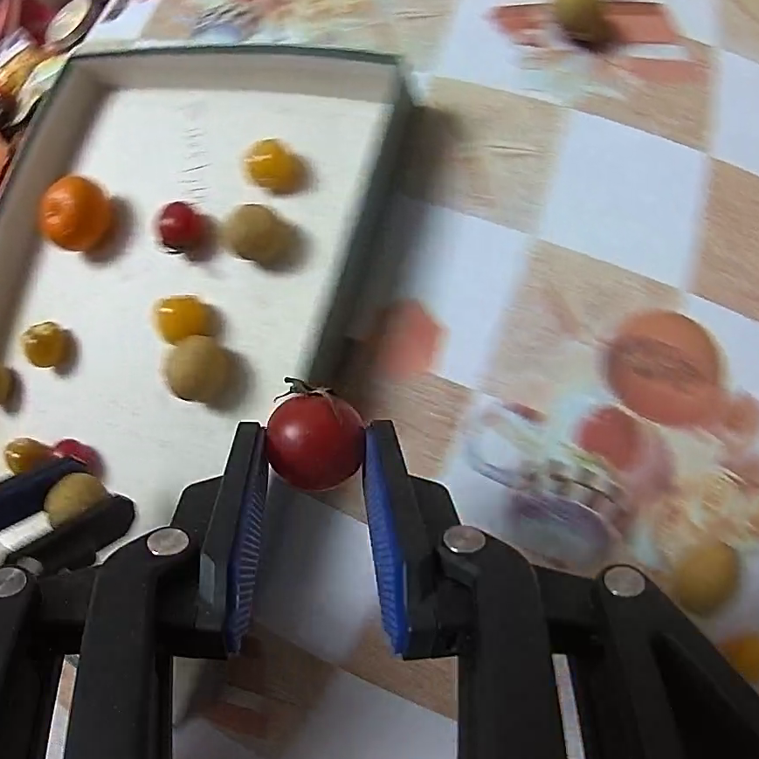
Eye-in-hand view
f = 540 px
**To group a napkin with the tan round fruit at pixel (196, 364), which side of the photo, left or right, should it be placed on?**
left

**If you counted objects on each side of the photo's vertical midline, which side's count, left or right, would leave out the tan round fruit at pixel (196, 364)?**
right

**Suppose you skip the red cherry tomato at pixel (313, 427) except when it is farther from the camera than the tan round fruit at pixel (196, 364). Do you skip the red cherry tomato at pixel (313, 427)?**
yes

